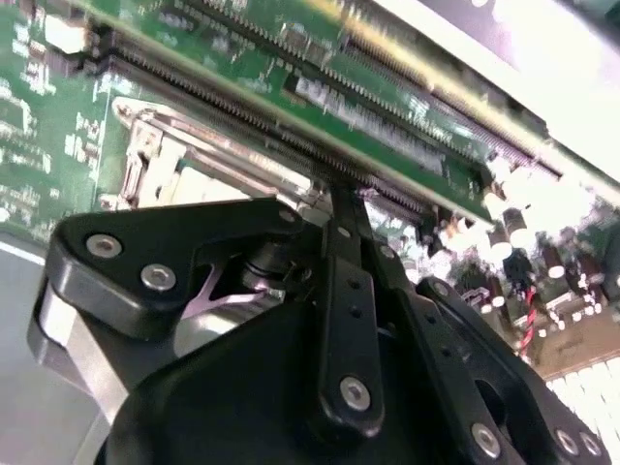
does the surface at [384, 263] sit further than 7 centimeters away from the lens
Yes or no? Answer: yes
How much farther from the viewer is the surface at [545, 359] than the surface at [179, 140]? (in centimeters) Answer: Close to 2.8 centimeters.
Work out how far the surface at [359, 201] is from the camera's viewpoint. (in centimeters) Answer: Looks like 14.8 centimeters.
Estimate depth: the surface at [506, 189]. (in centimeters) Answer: Estimated at 14.7 centimeters.
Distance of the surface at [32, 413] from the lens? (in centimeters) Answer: Roughly 17.5 centimeters from the viewpoint.
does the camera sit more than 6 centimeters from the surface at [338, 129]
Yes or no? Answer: yes
